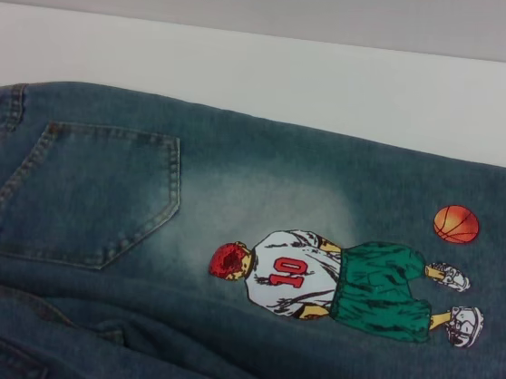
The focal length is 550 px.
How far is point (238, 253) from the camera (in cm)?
35.3
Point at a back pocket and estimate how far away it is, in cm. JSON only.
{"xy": [93, 188], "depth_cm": 39.7}
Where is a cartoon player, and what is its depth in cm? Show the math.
Pixel: (299, 275)
Opposite edges: (340, 322), (356, 246)
Apparent span = √((356 - 340)² + (322 - 246)²) = 78 px
Actual span ≈ 5.0 cm
Distance = focal length · actual span / apparent span = 550 · 5.0 / 78 = 35.3 cm
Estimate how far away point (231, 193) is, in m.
0.38
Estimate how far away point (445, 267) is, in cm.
33.1
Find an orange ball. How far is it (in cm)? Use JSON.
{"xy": [456, 224], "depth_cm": 34.8}
